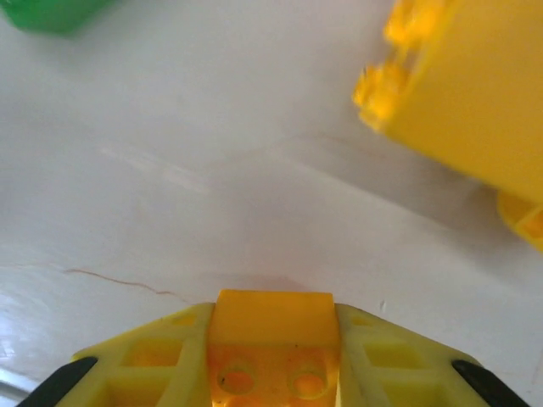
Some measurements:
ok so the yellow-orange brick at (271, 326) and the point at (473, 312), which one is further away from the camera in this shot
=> point at (473, 312)
